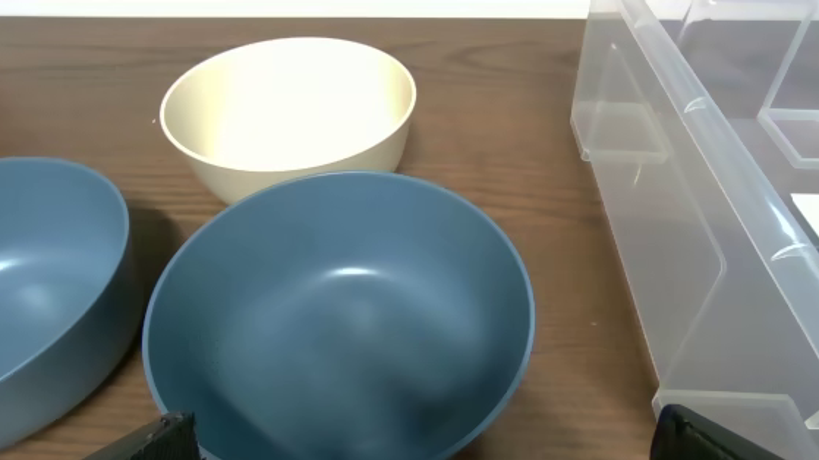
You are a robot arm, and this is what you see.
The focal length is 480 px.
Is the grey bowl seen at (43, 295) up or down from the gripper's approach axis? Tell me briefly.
Move the gripper down.

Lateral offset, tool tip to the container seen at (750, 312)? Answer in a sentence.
To be in line with the container seen at (750, 312), the fingertips should slide 11.5 cm right.

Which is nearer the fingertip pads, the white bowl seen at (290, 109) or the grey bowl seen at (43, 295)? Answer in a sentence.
Checking the white bowl seen at (290, 109) against the grey bowl seen at (43, 295), the one nearer my gripper is the grey bowl.

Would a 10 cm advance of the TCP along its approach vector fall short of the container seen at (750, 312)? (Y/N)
N

